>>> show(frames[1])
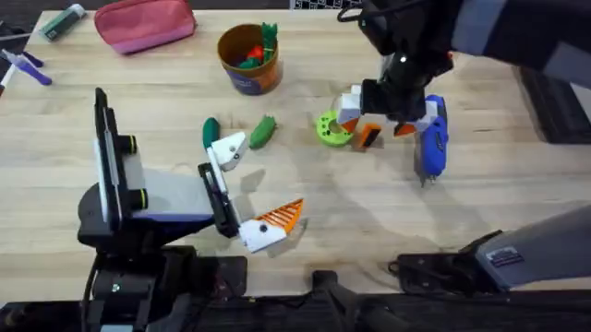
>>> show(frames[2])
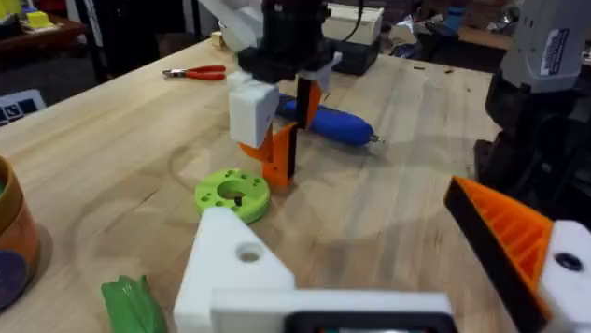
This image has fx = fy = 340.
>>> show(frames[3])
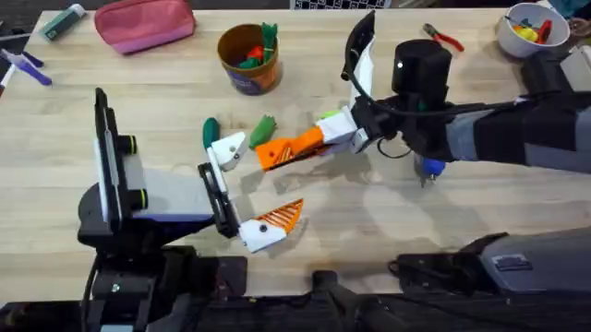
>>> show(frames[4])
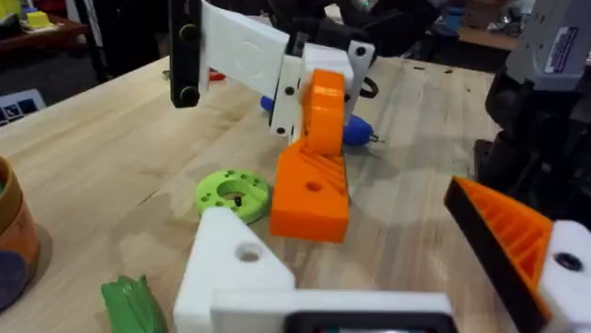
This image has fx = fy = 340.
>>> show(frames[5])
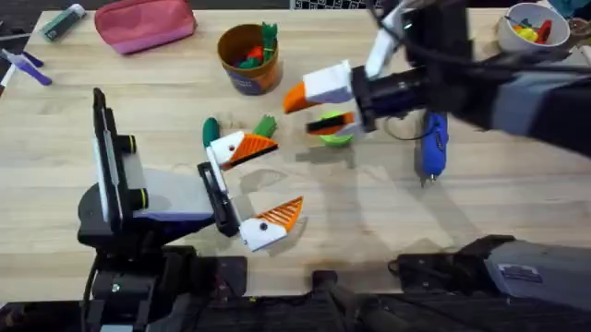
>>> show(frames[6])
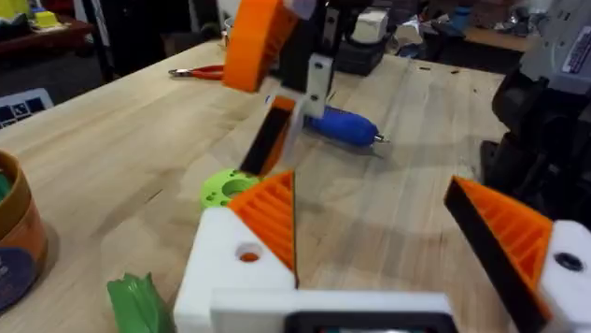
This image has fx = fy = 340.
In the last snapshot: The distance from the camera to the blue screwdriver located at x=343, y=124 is 524 millimetres.
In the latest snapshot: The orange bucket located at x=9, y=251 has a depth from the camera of 273 millimetres.
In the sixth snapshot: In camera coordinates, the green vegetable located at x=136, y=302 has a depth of 271 millimetres.
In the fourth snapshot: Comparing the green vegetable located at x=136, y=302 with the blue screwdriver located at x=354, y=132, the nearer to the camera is the green vegetable.
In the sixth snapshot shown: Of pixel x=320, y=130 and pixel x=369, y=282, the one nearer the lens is pixel x=369, y=282.
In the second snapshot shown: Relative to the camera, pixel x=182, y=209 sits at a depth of 403 millimetres.
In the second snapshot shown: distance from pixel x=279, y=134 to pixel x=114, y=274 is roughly 230 millimetres
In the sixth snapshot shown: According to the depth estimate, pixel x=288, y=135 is 287 millimetres from the camera.
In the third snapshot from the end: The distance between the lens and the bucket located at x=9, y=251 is 276 millimetres.
